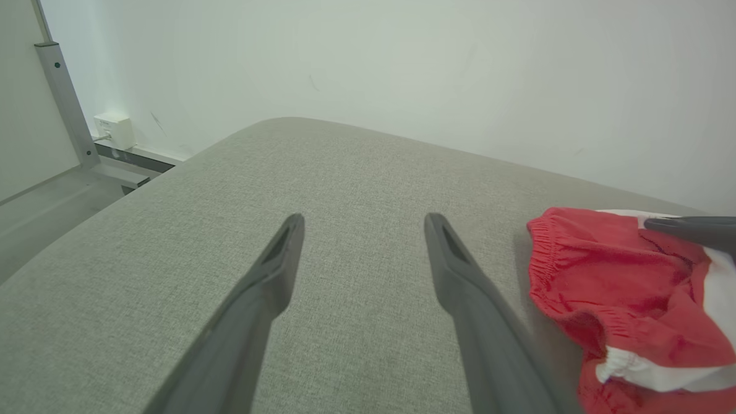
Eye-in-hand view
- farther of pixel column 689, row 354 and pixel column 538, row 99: Pixel column 538, row 99.
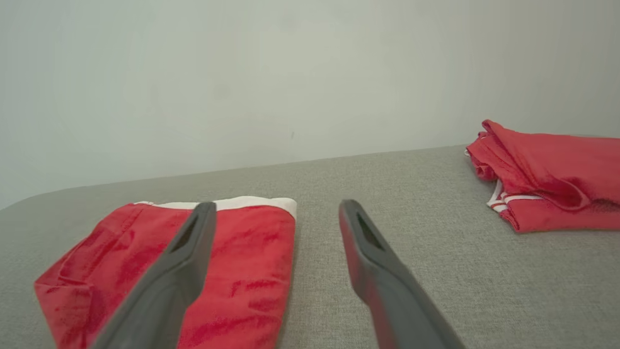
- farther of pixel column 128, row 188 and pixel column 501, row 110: Pixel column 501, row 110.
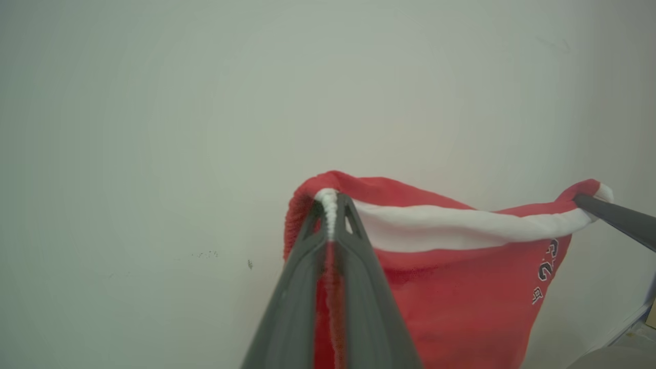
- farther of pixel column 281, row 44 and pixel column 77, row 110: Pixel column 281, row 44.
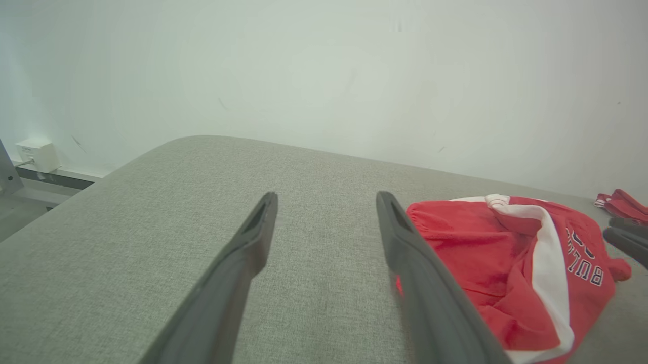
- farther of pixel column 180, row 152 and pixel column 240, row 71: Pixel column 240, row 71.
